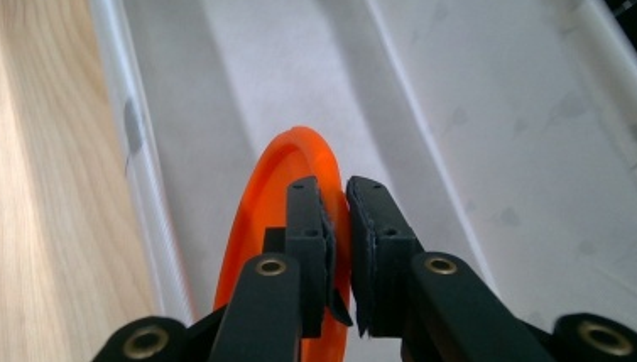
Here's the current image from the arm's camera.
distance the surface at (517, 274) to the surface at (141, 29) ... 41.3 cm
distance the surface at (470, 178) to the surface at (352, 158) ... 11.6 cm
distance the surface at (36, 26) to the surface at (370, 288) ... 37.9 cm
